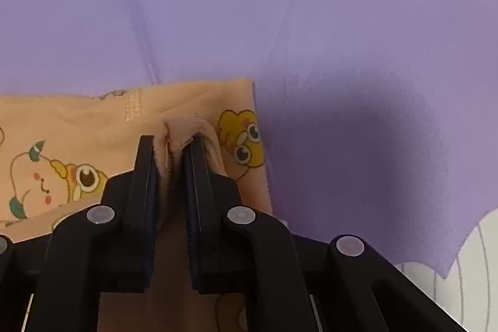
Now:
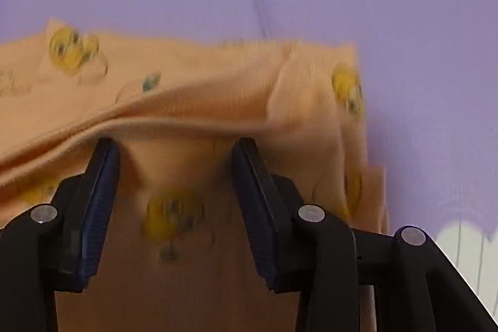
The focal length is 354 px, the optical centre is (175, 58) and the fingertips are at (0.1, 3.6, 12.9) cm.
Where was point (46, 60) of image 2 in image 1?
out of view
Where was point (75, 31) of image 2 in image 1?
out of view
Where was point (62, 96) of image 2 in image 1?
out of view
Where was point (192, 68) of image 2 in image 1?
[76, 127]
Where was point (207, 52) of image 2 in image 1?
[88, 106]
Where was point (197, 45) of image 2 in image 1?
[80, 100]
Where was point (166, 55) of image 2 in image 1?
[52, 116]
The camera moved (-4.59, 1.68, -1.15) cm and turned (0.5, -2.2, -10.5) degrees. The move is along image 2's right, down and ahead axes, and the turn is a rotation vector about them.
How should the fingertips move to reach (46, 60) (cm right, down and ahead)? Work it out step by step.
Same point in image 1: out of view, so can't triangulate
Estimated depth ≈ 16.4 cm
Right of the camera ≈ -6.3 cm
Down from the camera ≈ 0.1 cm
From the fingertips = (right, down, depth) - fingertips = (-6.3, 0.1, 16.4) - (0.1, 3.6, 12.9) = (-6.4, -3.5, 3.5) cm
Would closing now pinch that exact spot? no
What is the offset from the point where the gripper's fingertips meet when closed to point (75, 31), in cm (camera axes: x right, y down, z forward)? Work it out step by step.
Same point in image 1: out of view, so can't triangulate
Estimated depth ≈ 16.7 cm
Right of the camera ≈ -4.9 cm
Down from the camera ≈ -1.3 cm
From the fingertips = (right, down, depth) - fingertips = (-4.9, -1.3, 16.7) - (0.1, 3.6, 12.9) = (-5.0, -4.9, 3.8) cm
Would closing now pinch that exact spot? no
